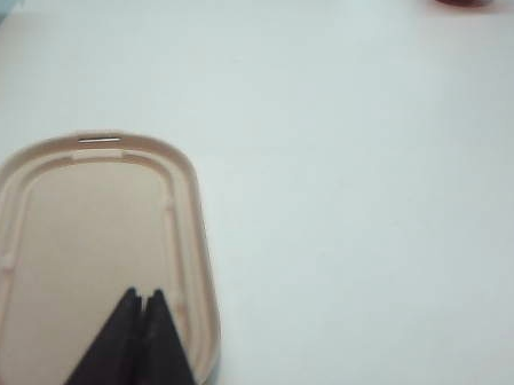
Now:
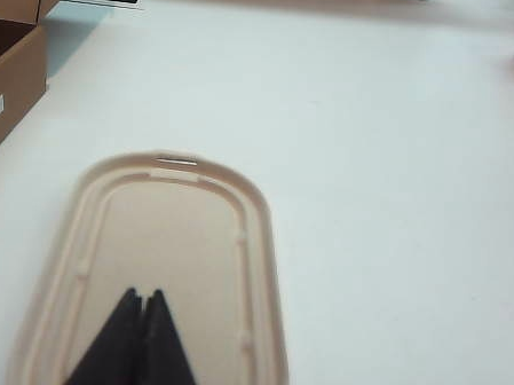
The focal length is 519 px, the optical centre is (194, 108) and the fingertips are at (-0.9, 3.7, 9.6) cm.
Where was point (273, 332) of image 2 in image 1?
[205, 289]
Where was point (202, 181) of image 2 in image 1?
[126, 155]
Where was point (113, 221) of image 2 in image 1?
[37, 210]
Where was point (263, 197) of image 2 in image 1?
[189, 161]
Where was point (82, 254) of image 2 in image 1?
[6, 248]
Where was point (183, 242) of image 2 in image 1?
[112, 218]
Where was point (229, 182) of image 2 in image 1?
[154, 152]
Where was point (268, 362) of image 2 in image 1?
[202, 318]
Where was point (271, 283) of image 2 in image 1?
[201, 242]
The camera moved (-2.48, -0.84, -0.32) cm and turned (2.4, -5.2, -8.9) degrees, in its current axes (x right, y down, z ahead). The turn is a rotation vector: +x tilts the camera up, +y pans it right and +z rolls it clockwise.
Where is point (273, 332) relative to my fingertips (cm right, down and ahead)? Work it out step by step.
Same point in image 1: (205, 289)
Lens distortion: small
Without the rotation = (205, 289) rotated by (-2.4, 5.2, 8.9) degrees = (222, 318)
Disparity in x = 222 - 273 = -51 px
Pixels from centre = 222 - 194 = 28 px
Depth = (focal length · move right - pixels from centre · move ahead) / disparity = (519 · (-2.48) - 28 · (-0.32)) / (-51) = (-1287.12 - (-8.96)) / (-51) = -1278.16 / (-51) = 25.1 cm
Right of the camera = (x - centre x) · depth / focal length = (273 - 194) · 25.1 / 519 = 3.8 cm
Down from the camera = (y - centre y) · depth / focal length = (332 - 108) · 25.1 / 519 = 10.8 cm
Offset = (right, down, depth) - fingertips = (3.8, 10.8, 25.1) - (-0.9, 3.7, 9.6) = (4.7, 7.1, 15.5) cm
Would closing now pinch that exact spot? no
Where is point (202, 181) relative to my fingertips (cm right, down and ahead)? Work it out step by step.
Same point in image 1: (126, 155)
Lens distortion: small
Without the rotation = (126, 155) rotated by (-2.4, 5.2, 8.9) degrees = (165, 169)
Disparity in x = 165 - 202 = -37 px
Pixels from centre = 165 - 194 = -29 px
Depth = (focal length · move right - pixels from centre · move ahead) / disparity = (519 · (-2.48) - (-29) · (-0.32)) / (-37) = (-1287.12 - 9.28) / (-37) = -1296.4 / (-37) = 35.0 cm
Right of the camera = (x - centre x) · depth / focal length = (202 - 194) · 35.0 / 519 = 0.5 cm
Down from the camera = (y - centre y) · depth / focal length = (181 - 108) · 35.0 / 519 = 4.9 cm
Offset = (right, down, depth) - fingertips = (0.5, 4.9, 35.0) - (-0.9, 3.7, 9.6) = (1.4, 1.2, 25.4) cm
Would closing now pinch that exact spot? no
